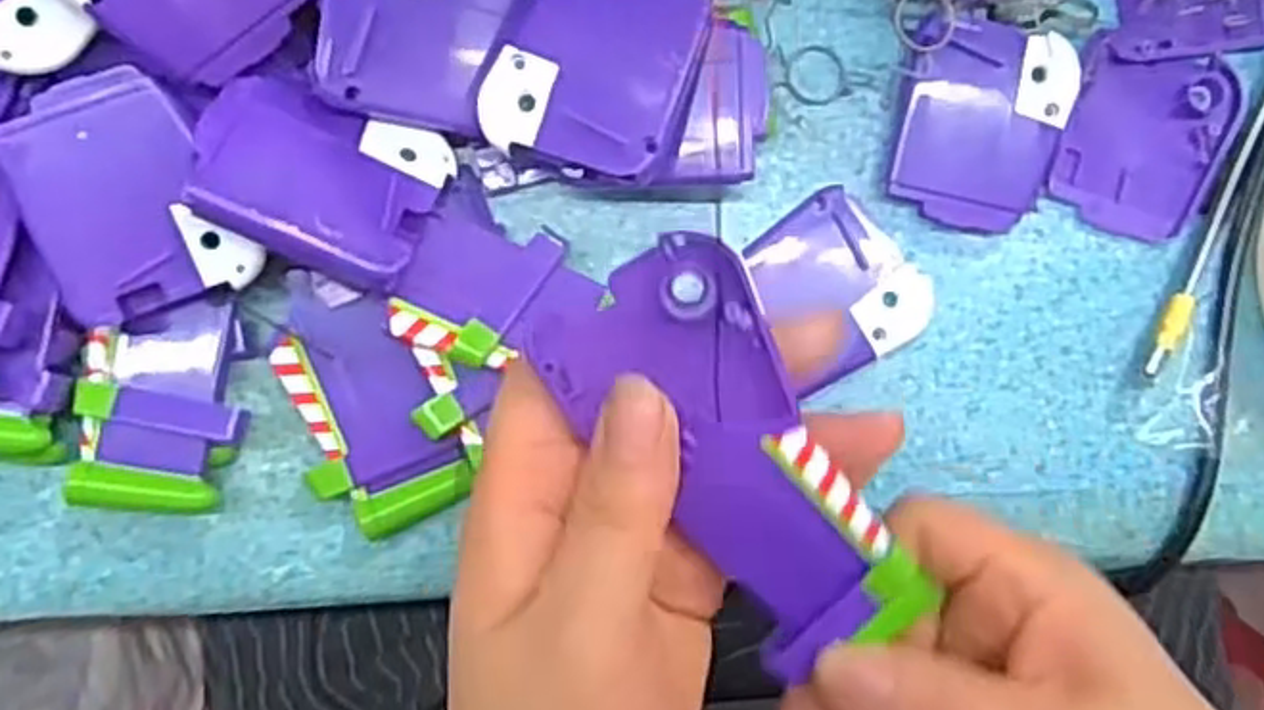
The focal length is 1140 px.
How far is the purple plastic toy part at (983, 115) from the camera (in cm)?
35.1
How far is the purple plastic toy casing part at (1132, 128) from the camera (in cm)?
35.9
